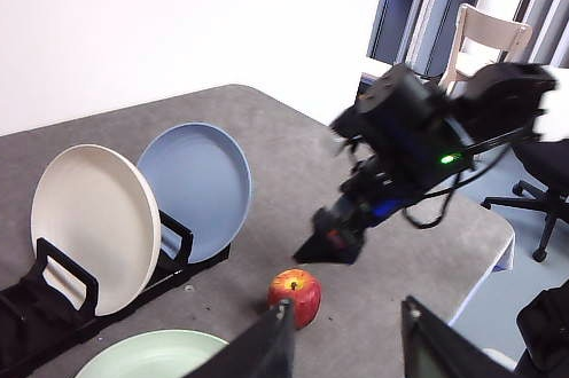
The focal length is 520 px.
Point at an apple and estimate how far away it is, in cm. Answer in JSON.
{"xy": [295, 284], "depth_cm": 66.3}
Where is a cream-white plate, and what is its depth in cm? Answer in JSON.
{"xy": [95, 210], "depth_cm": 63.2}
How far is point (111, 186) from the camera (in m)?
0.614
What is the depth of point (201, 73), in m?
1.220
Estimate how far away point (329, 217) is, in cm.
55.5
